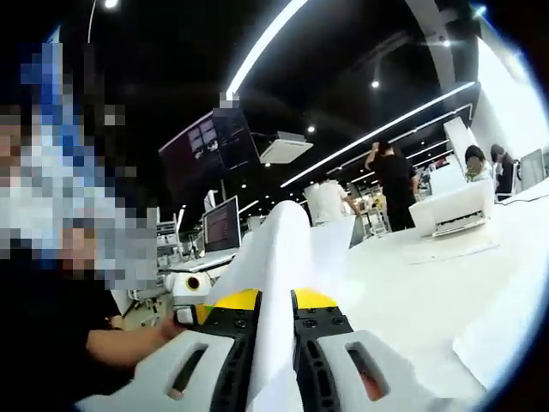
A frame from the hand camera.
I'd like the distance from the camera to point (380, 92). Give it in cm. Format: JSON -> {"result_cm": 239.7}
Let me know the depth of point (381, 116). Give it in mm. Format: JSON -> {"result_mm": 3144}
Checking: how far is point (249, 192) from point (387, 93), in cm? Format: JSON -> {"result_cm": 465.1}
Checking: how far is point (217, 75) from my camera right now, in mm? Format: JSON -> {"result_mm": 1799}
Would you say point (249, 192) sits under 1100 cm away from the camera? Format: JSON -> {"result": true}
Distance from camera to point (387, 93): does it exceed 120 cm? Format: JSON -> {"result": true}
